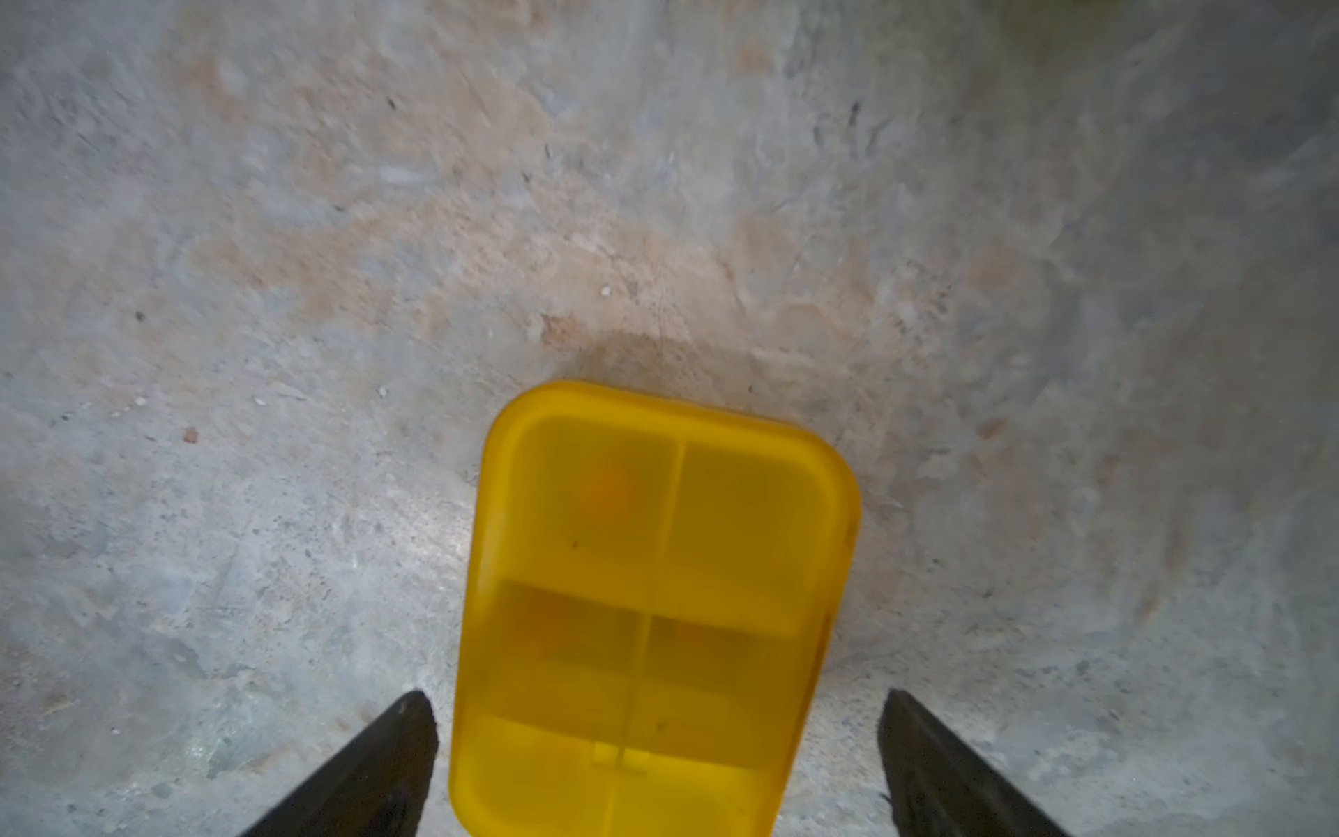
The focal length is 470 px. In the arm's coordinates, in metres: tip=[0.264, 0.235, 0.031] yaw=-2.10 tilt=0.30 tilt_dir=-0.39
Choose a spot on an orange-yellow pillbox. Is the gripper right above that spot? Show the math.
Orange-yellow pillbox: pixel (653, 601)
Spot straight below the gripper: (651, 712)
Error right in the picture ≈ 0.001 m
Error up in the picture ≈ 0.022 m
Picture right, in the arm's axes = (cos(yaw), sin(yaw)) = (cos(-2.10), sin(-2.10)) = (-0.505, -0.863)
Picture up, in the arm's axes = (-sin(yaw), cos(yaw)) = (0.863, -0.505)
Move = error right × picture right + error up × picture up = 0.001 × (-0.505, -0.863) + 0.022 × (0.863, -0.505) = (0.018, -0.012) m
New position = tip + move = (0.264, 0.235) + (0.018, -0.012) = (0.282, 0.223) m
Distance to move = √(0.018² + (-0.012)²) = 0.022 m
Lined up (within 0.02 m)? 0.022 ≥ 0.02, so no
